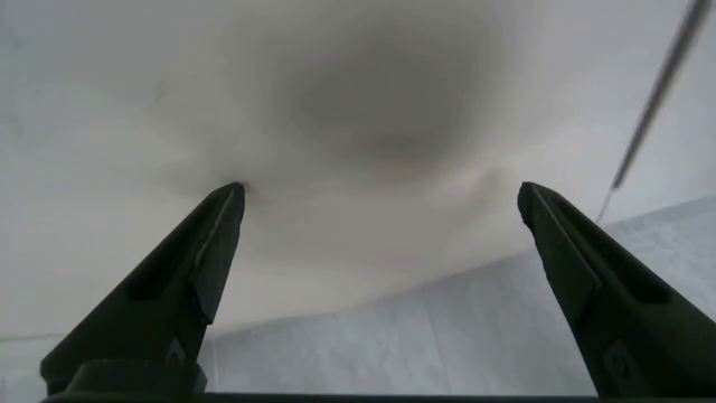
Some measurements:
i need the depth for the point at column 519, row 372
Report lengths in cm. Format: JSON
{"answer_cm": 55.1}
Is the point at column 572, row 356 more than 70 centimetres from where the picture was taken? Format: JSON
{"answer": false}
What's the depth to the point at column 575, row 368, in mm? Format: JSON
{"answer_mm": 514}
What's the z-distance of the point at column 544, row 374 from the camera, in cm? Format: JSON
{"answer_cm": 53.2}
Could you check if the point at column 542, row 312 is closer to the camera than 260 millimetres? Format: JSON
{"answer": false}
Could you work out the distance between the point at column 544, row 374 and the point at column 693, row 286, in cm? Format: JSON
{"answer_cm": 22.4}
